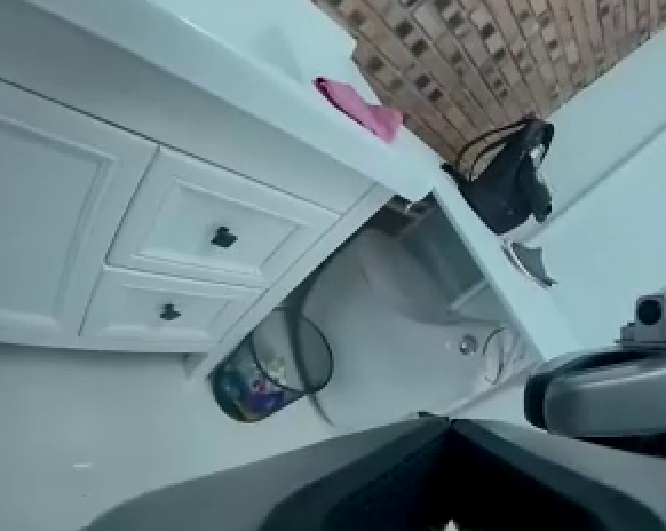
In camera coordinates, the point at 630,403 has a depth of 4.1 in.
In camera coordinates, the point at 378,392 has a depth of 37.6 in.
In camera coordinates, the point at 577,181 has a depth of 43.5 in.
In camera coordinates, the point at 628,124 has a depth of 38.2 in.
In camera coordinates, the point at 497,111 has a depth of 44.7 in.
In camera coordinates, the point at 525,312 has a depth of 26.1 in.
